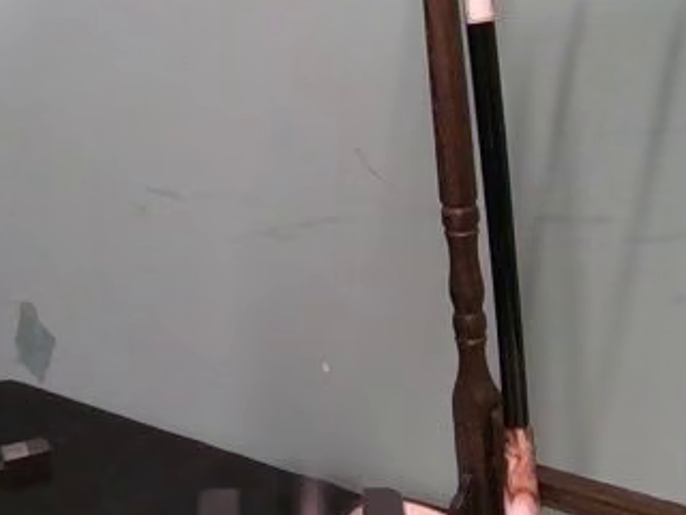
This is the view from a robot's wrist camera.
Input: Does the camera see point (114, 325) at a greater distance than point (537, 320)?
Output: yep
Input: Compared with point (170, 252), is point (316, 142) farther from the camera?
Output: nope
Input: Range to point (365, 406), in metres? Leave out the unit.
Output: 0.51
